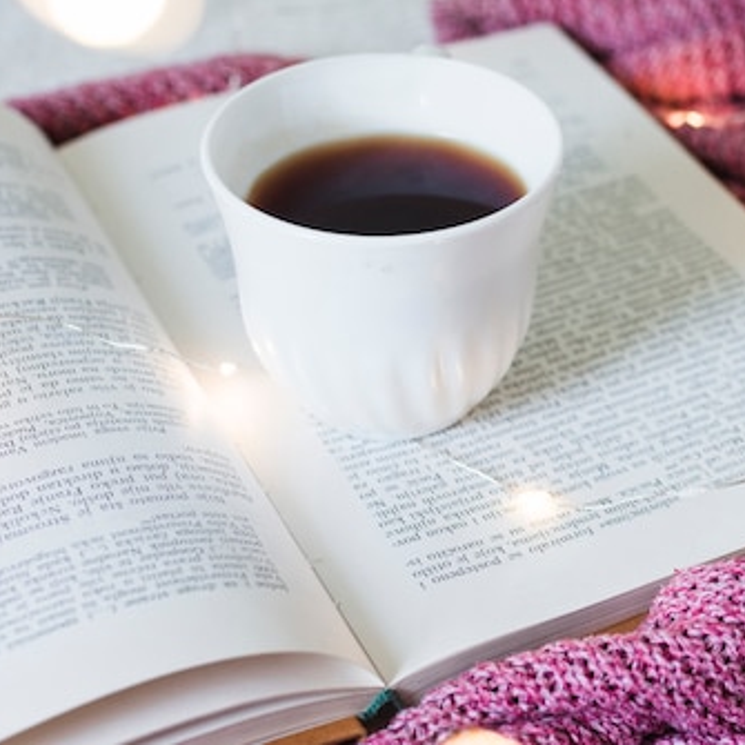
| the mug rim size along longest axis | 7.9 centimeters |
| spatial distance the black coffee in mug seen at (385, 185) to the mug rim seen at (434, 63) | 3.2 centimeters |
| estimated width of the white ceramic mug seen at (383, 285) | 8.5 centimeters |
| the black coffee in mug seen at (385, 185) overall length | 6.2 centimeters |
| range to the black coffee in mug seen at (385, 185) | 54.0 centimeters |
